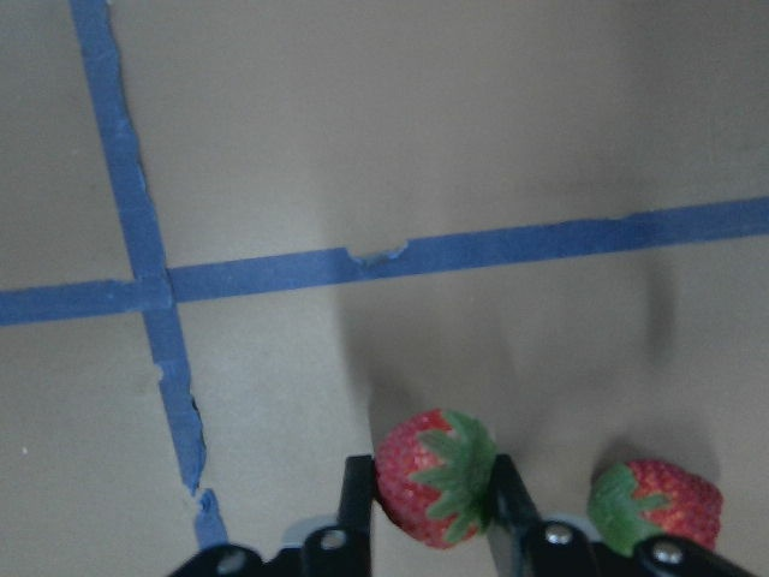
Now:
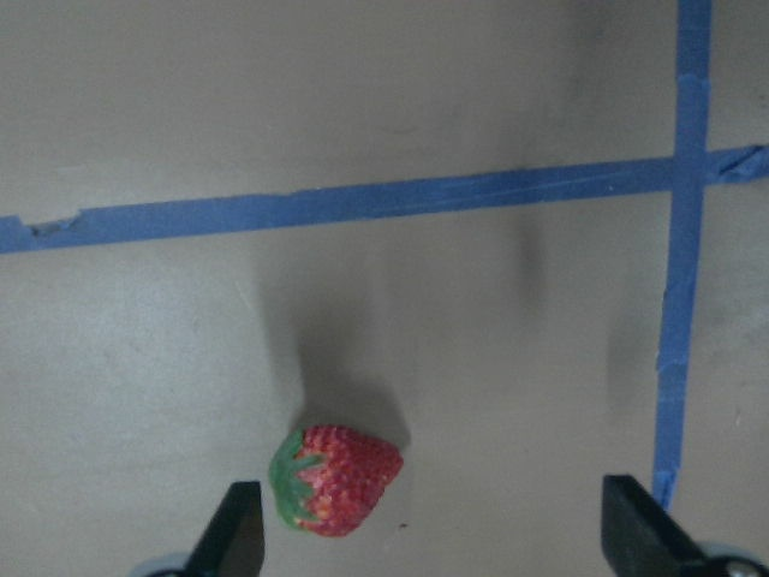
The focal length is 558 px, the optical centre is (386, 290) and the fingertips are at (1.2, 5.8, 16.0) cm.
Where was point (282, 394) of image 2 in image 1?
[590, 425]
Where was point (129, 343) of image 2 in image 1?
[452, 367]
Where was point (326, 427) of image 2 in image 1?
[650, 462]
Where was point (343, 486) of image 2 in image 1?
[696, 528]
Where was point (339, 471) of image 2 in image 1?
[690, 512]
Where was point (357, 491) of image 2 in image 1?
[708, 533]
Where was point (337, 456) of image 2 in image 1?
[682, 496]
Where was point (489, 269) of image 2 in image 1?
out of view
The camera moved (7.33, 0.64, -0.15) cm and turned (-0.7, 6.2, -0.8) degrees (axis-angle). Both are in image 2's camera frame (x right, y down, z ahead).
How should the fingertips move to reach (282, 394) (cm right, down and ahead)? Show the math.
Same point in image 1: (590, 425)
Lens distortion: small
Corrected for the turn = (590, 425) rotated by (0.7, -6.2, 0.8) degrees = (522, 416)
Parallax in x = 522 - 282 = 240 px
Pixels from centre = 522 - 386 = 136 px
Depth = (focal length * move right - pixels from centre * move ahead) / parallax = (558 * 7.33 - 136 * (-0.15)) / 240 = (4090.14 - (-20.4)) / 240 = 4110.54 / 240 = 17.1 cm
Right of the camera = (x - centre x) * depth / focal length = (282 - 386) * 17.1 / 558 = -3.2 cm
Down from the camera = (y - centre y) * depth / focal length = (394 - 290) * 17.1 / 558 = 3.2 cm
From the fingertips = (right, down, depth) - fingertips = (-3.2, 3.2, 17.1) - (1.2, 5.8, 16.0) = (-4.4, -2.6, 1.1) cm
Would the fingertips close on that exact spot? no
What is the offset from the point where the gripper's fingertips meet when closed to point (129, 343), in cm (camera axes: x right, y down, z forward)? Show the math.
Same point in image 1: (452, 367)
Lens distortion: small
Corrected for the turn = (452, 367) rotated by (0.7, -6.2, 0.8) degrees = (390, 360)
Parallax in x = 390 - 129 = 261 px
Pixels from centre = 390 - 386 = 4 px
Depth = (focal length * move right - pixels from centre * move ahead) / parallax = (558 * 7.33 - 4 * (-0.15)) / 261 = (4090.14 - (-0.6)) / 261 = 4090.74 / 261 = 15.7 cm
Right of the camera = (x - centre x) * depth / focal length = (129 - 386) * 15.7 / 558 = -7.2 cm
Down from the camera = (y - centre y) * depth / focal length = (343 - 290) * 15.7 / 558 = 1.5 cm
From the fingertips = (right, down, depth) - fingertips = (-7.2, 1.5, 15.7) - (1.2, 5.8, 16.0) = (-8.4, -4.3, -0.3) cm
Would the fingertips close on that exact spot? no
